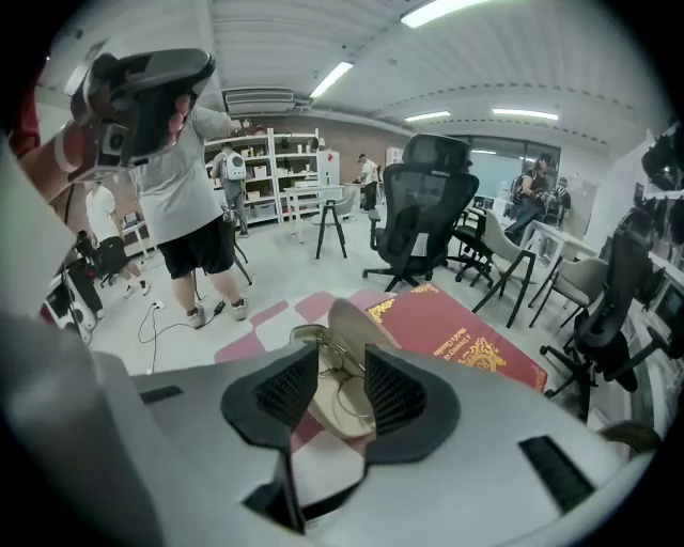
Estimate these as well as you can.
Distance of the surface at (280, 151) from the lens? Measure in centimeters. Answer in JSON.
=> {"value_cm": 277.6}
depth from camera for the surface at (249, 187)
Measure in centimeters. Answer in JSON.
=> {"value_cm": 286.0}
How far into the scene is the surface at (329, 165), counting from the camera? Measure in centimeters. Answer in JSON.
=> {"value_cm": 325.8}
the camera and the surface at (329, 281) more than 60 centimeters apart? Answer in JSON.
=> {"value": true}
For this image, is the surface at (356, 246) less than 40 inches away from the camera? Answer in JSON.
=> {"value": false}
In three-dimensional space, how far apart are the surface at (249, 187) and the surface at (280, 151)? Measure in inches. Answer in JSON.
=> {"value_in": 38.9}
